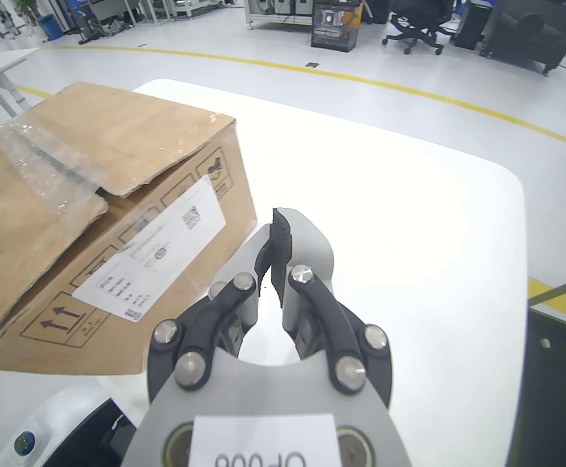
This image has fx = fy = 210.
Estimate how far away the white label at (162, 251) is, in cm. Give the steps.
True size ≈ 13.0 cm
Edges: (102, 309), (217, 200)
Apparent size = √((217 − 102)² + (309 − 200)²) = 158 px
Distance = focal length × true size ÷ apparent size = 210 × 13.0 ÷ 158 = 17.3 cm
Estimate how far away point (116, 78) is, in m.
2.252
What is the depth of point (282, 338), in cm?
23.8
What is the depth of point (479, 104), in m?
1.564
